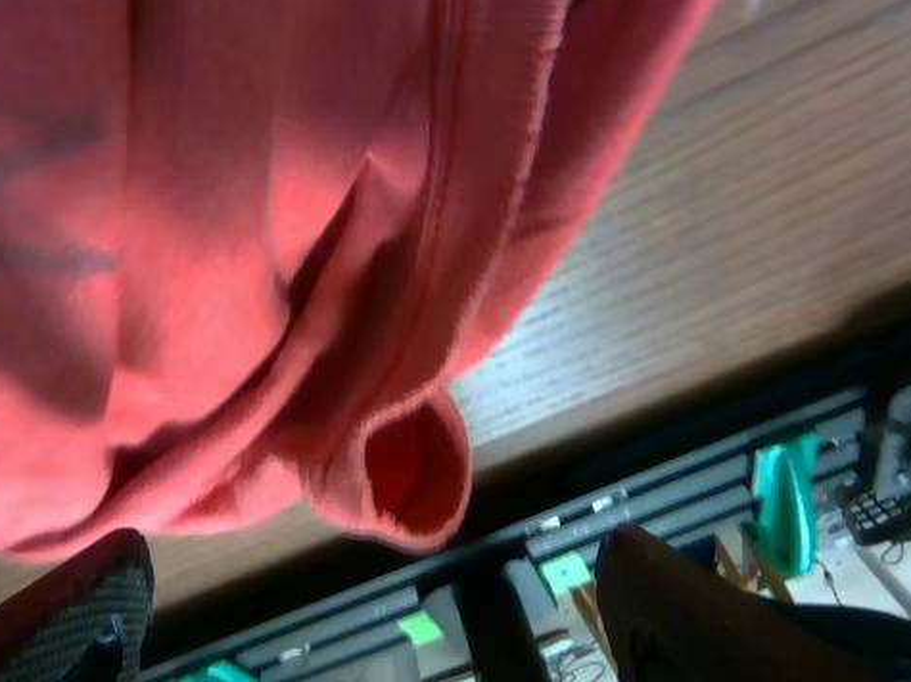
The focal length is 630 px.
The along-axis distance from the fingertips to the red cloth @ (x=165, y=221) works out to 24 millimetres.
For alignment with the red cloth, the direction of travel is left.
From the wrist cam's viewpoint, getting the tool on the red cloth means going up.
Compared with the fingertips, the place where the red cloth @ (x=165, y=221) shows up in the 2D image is higher.
